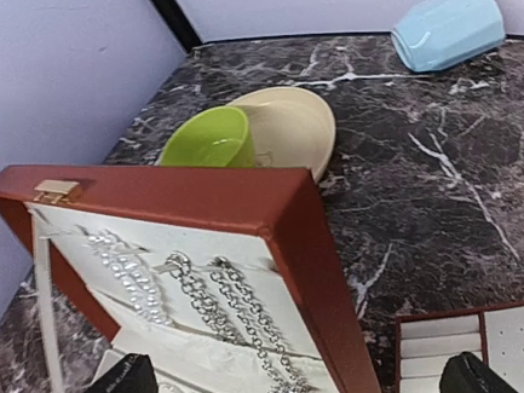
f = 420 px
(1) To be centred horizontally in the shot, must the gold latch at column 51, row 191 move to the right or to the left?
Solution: right
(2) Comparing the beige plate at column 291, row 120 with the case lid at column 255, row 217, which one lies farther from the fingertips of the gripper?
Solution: the beige plate
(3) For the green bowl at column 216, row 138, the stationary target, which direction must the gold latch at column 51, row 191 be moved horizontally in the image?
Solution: right
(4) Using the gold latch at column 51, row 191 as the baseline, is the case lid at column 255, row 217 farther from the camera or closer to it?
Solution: closer
